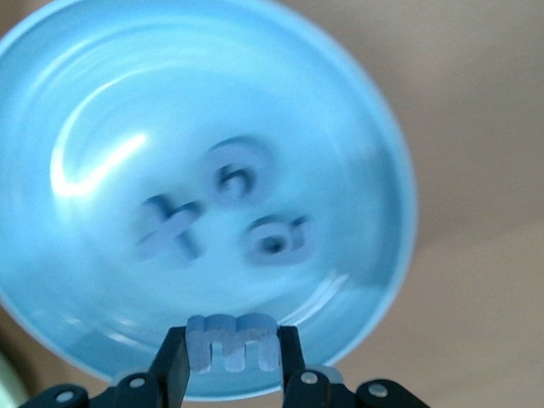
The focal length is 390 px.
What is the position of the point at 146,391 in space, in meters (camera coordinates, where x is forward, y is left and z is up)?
(0.110, 0.036, -0.054)

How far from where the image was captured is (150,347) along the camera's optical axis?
20.7 cm

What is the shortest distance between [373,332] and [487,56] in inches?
5.73

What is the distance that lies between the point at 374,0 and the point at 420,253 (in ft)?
0.387

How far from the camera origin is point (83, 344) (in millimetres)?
197

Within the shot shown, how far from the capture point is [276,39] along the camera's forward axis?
5.99 inches

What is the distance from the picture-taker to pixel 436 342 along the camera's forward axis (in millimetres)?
217

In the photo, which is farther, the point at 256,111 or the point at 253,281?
the point at 253,281

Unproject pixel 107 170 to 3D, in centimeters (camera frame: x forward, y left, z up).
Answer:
(17.6, 7.6, 1.5)

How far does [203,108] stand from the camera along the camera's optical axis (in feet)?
0.539

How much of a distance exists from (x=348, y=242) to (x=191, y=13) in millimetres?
118

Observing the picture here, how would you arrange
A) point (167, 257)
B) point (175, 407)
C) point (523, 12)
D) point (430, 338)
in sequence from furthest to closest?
point (430, 338)
point (167, 257)
point (523, 12)
point (175, 407)

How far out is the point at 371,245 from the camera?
0.179 metres

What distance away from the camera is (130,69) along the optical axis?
0.516ft

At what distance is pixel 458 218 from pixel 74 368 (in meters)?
0.237

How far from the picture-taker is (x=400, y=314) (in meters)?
0.211

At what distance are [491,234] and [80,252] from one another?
0.661ft

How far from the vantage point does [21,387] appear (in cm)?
23.2

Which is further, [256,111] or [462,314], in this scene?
[462,314]

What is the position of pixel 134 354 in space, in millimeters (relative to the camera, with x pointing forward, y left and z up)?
(204, 74, -80)

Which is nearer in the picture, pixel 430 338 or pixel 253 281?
pixel 253 281

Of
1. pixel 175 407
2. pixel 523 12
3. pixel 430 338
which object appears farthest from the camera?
pixel 430 338

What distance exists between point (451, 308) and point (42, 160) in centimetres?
21.6
